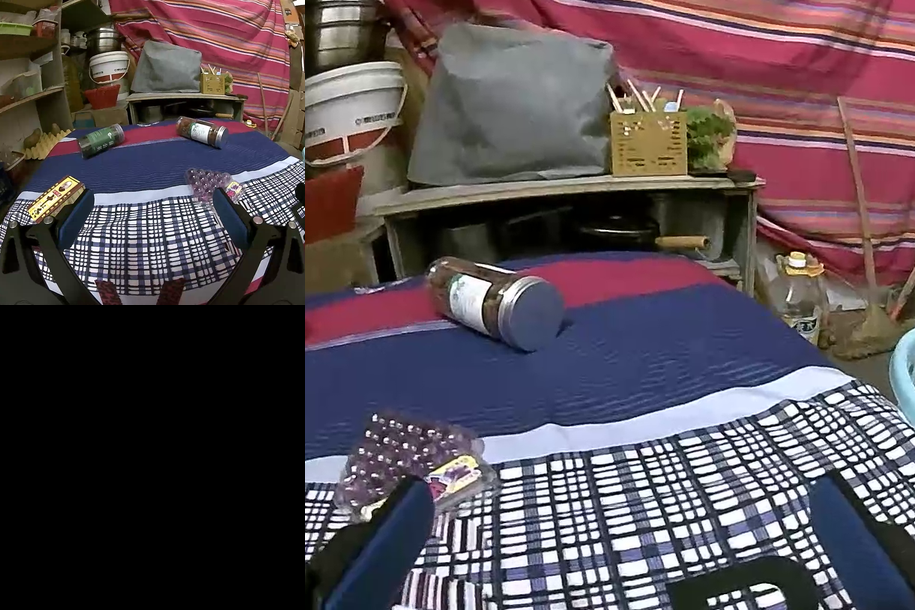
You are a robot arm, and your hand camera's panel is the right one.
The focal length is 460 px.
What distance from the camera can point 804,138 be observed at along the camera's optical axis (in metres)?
1.273

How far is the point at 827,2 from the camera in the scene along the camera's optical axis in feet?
3.552

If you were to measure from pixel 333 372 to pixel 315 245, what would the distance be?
0.528m

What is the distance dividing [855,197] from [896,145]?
0.258m

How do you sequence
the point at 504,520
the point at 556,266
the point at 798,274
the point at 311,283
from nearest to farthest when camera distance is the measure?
the point at 504,520 < the point at 556,266 < the point at 311,283 < the point at 798,274

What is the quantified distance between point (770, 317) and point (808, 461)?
18.8 centimetres

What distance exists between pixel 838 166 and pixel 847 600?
143.5 cm

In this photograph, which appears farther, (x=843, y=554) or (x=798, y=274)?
(x=798, y=274)

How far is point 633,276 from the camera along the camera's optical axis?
48.0cm

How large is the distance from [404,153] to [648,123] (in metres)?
0.614

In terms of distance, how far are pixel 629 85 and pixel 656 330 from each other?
0.960 meters

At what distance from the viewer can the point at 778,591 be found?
152mm

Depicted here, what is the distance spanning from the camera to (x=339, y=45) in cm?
83.2

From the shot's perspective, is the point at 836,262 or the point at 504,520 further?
the point at 836,262

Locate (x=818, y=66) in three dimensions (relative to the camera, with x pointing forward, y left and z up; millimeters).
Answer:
(1177, -626, 745)

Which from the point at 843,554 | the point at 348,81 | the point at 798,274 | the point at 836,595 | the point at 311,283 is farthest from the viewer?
the point at 798,274

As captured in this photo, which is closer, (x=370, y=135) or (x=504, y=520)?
(x=504, y=520)

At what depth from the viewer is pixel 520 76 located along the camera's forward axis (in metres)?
0.850

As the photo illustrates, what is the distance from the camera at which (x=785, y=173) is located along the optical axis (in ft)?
4.263

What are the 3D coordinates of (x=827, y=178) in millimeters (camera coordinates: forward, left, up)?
(1309, -682, 410)

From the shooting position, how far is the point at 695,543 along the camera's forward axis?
180 millimetres

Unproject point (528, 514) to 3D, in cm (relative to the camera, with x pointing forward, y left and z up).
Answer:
(20.4, 4.0, -10.0)

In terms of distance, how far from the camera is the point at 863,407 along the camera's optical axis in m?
0.245
